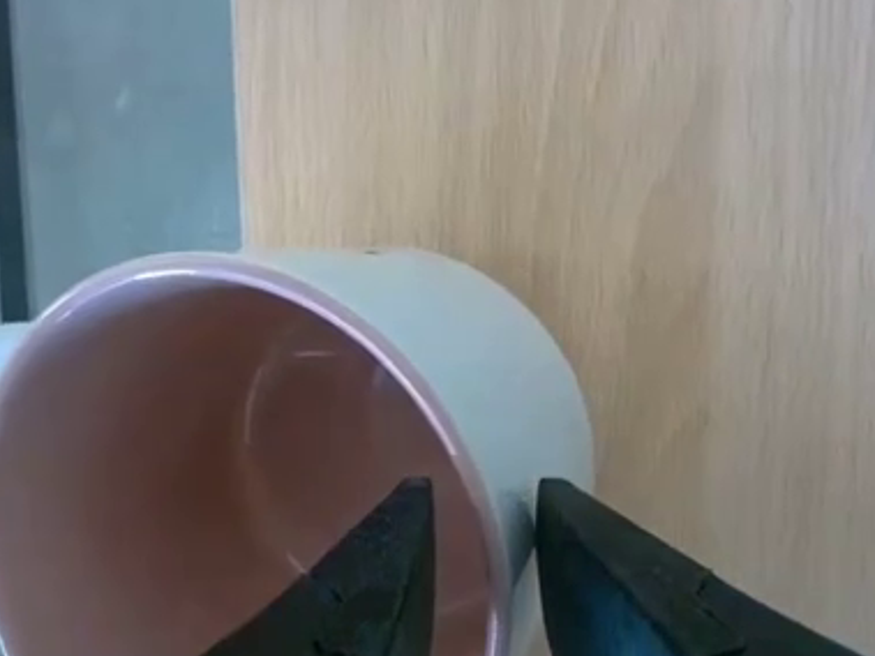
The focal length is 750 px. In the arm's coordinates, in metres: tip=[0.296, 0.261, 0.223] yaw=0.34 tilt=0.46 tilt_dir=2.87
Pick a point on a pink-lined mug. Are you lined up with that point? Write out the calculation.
Pink-lined mug: pixel (252, 523)
Spot straight below the gripper: (486, 509)
Gap right in the picture ≈ -0.069 m
Gap up in the picture ≈ -0.020 m
Picture right, in the arm's axes = (cos(yaw), sin(yaw)) = (cos(0.34), sin(0.34)) = (0.943, 0.333)
Picture up, in the arm's axes = (-sin(yaw), cos(yaw)) = (-0.333, 0.943)
Move = gap right × picture right + gap up × picture up = -0.069 × (0.943, 0.333) + (-0.020) × (-0.333, 0.943) = (-0.058, -0.042) m
New position = tip + move = (0.296, 0.261) + (-0.058, -0.042) = (0.238, 0.219) m
Distance to move = √((-0.058)² + (-0.042)²) = 0.072 m
Lined up (within 0.02 m)? 0.072 ≥ 0.02, so no
